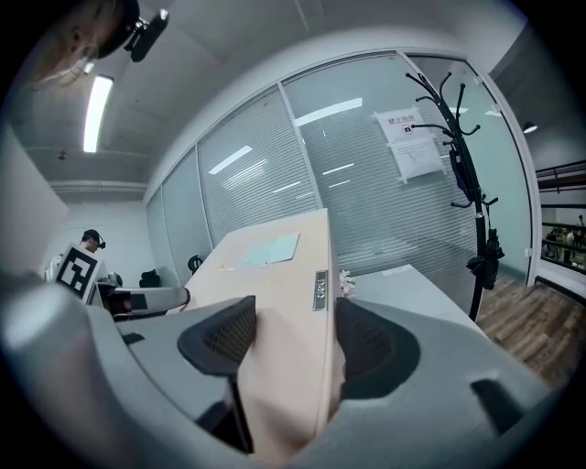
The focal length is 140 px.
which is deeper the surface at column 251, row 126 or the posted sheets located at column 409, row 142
the surface at column 251, row 126
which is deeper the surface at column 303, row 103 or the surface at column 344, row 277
the surface at column 303, row 103
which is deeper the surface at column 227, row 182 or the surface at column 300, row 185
the surface at column 227, row 182
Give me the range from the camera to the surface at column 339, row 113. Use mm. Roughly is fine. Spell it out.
seven hundred twenty-nine millimetres
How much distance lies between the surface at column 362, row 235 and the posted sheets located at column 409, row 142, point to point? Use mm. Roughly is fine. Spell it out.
six hundred forty-nine millimetres
